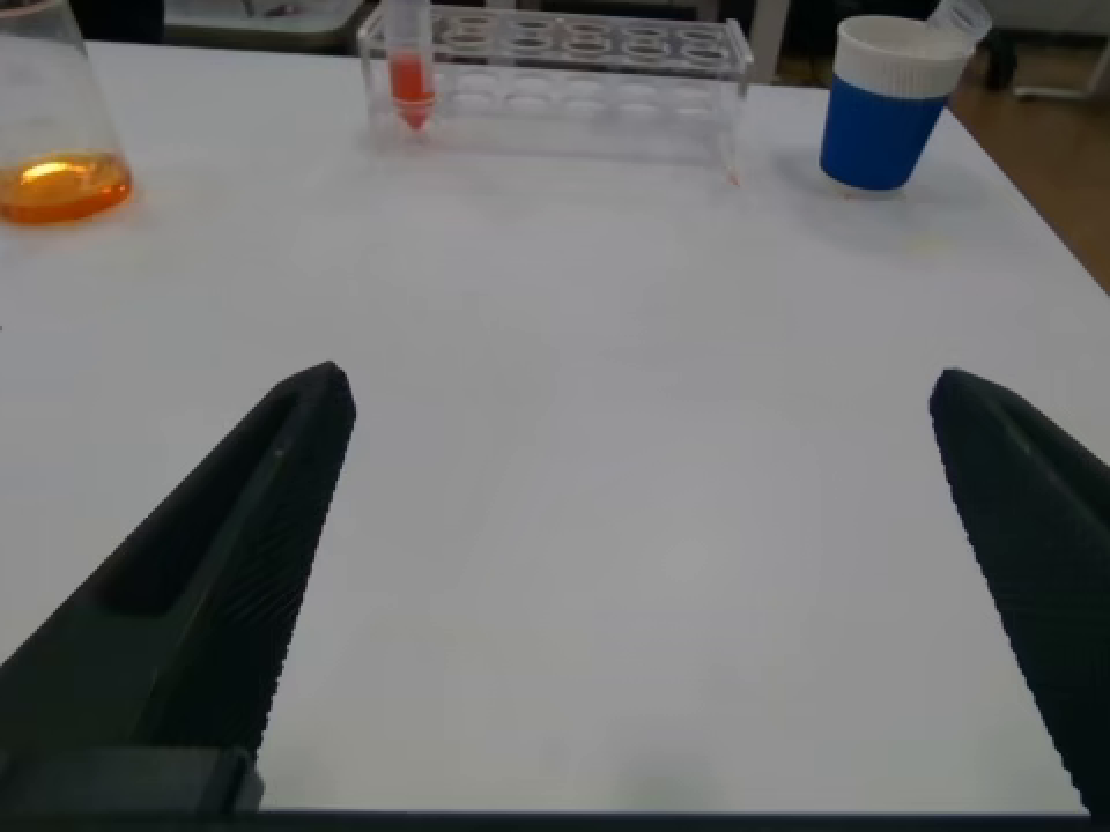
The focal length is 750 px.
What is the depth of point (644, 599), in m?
0.27
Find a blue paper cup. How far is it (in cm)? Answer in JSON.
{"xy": [903, 56], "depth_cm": 41.8}
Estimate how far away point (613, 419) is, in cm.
33.0
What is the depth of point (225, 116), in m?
0.53
